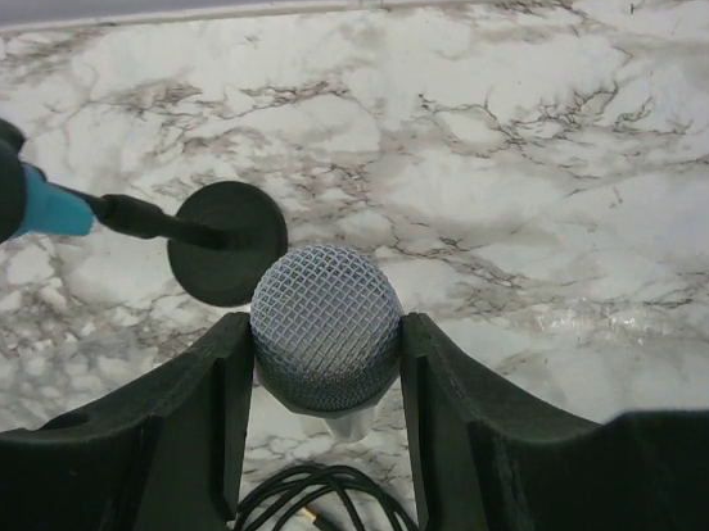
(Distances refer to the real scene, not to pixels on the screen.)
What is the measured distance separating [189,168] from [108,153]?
9.4cm

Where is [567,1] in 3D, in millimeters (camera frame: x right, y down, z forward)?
(167, -207, 390)

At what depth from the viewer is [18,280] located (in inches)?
19.62

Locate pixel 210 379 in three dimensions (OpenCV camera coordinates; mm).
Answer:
(-28, 22, 97)

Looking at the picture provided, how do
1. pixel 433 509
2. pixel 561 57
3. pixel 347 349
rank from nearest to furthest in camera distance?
pixel 433 509, pixel 347 349, pixel 561 57

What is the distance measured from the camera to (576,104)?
381 mm

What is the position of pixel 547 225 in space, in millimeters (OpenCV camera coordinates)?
(145, -30, 377)

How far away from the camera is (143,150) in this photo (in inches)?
18.71

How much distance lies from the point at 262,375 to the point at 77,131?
1.542 ft

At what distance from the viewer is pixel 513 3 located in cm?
40.0

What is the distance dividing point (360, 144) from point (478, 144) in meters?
0.096

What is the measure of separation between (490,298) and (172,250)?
272 mm

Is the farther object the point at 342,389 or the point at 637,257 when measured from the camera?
the point at 637,257

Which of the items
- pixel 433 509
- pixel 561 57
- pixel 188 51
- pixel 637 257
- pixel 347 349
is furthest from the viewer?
pixel 188 51

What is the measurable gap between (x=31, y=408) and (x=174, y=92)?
1.091ft

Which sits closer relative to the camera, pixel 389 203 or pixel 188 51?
pixel 389 203

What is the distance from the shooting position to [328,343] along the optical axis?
129 mm

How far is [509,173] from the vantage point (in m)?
0.388

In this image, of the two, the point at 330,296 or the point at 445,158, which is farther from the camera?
the point at 445,158

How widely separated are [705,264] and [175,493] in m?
0.385

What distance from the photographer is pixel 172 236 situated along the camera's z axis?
0.357 metres

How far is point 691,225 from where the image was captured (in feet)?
1.159

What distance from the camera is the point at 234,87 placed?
0.457 metres
